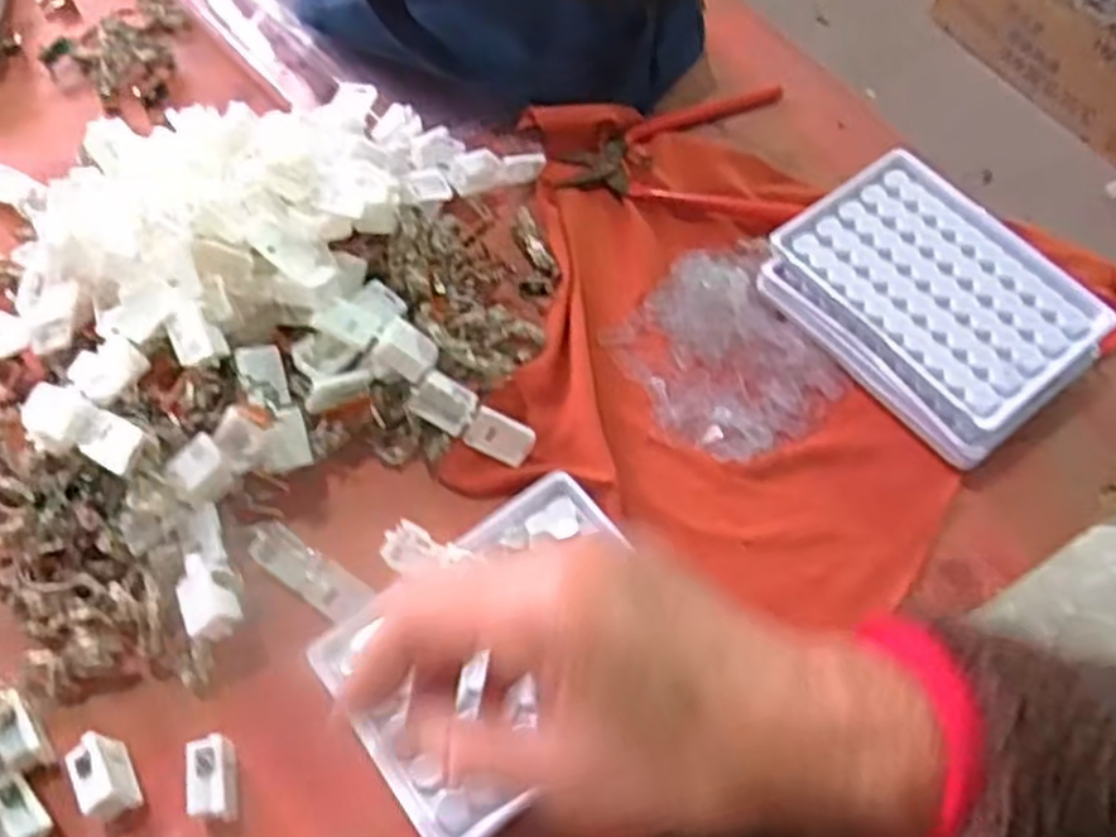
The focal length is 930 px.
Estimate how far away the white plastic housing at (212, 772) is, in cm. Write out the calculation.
Edge pixels: (211, 733), (214, 823)
Physical span ≈ 3.3 cm
Span in pixels = √((214 − 211)² + (823 − 733)²) = 90 px
Distance from the camera = focal length × physical span ÷ span in pixels = 930 × 3.3 ÷ 90 = 34.1 cm
